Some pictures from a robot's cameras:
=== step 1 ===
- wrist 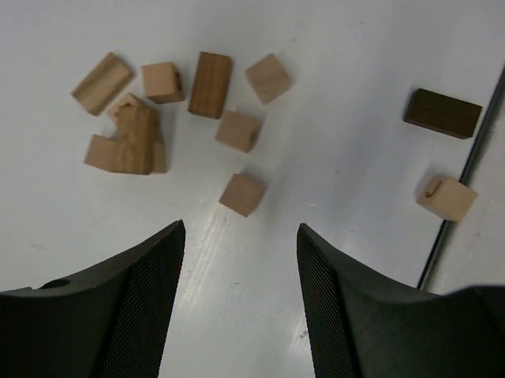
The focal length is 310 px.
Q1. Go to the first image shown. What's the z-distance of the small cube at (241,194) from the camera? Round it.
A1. I'd say 28 centimeters.

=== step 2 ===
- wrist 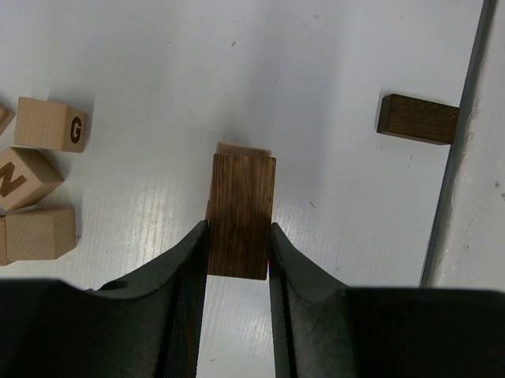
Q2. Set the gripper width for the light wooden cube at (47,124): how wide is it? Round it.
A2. The light wooden cube at (47,124): about 3 centimeters.

